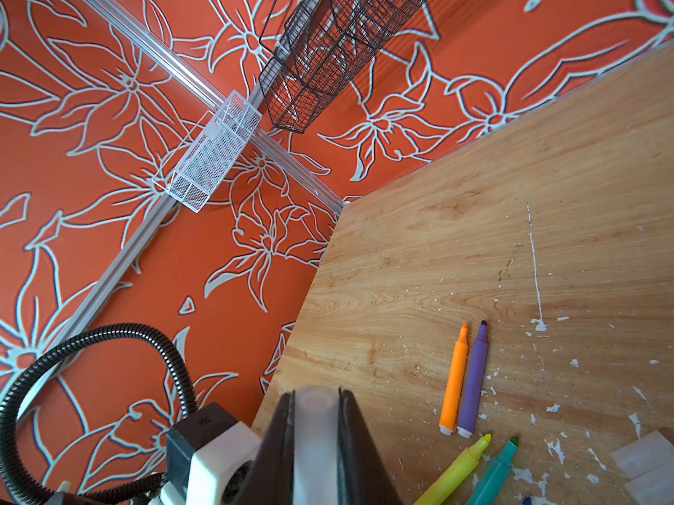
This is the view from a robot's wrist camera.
**Out of the yellow pen at x=453, y=472 and the orange pen at x=453, y=384, which one is the farther away?**
orange pen

**Quick one: depth of the tabletop at x=578, y=175? Give it in inches. Number only.**
15.1

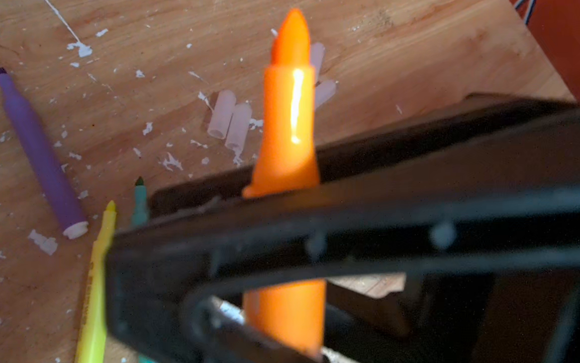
**Out of the spot at x=210, y=59 and the spot at x=14, y=135, which one is the farther away?**
spot at x=210, y=59

**Quick one: depth of the spot at x=77, y=293? Give it in inches. Number only.**
8.4

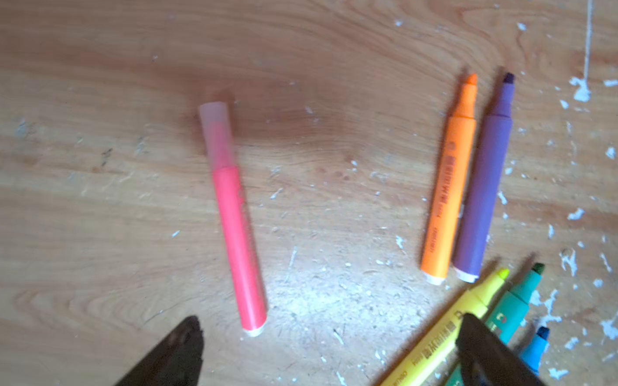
**Quick one: depth of the spot at x=281, y=261? Give it in inches. Number only.**
7.6

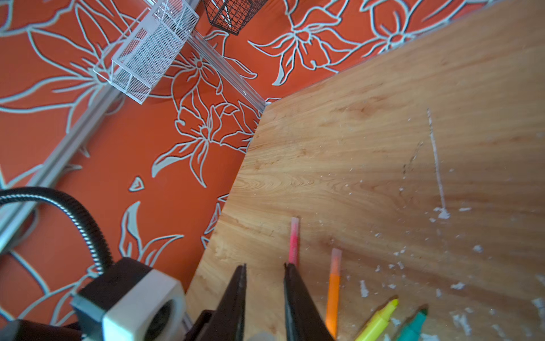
**Quick one: depth of the orange pen at x=333, y=289? Give it in inches. Number only.**
11.2

